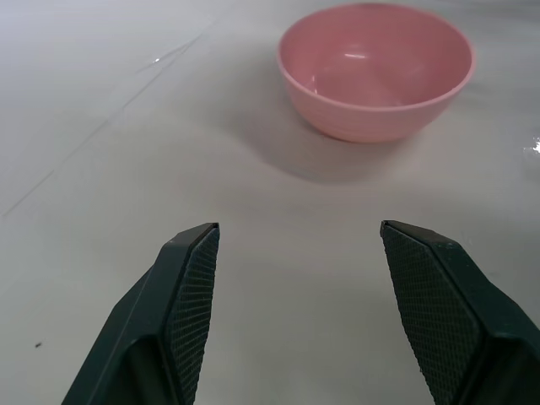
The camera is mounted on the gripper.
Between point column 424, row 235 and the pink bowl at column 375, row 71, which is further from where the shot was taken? pink bowl at column 375, row 71
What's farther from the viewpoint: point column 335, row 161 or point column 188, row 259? point column 335, row 161
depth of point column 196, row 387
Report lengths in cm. 7.5
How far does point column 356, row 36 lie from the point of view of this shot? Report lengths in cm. 28.2
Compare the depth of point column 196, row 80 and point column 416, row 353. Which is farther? point column 196, row 80
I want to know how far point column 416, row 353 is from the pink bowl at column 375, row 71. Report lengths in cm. 25.7
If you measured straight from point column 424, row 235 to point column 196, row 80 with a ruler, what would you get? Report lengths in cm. 28.7
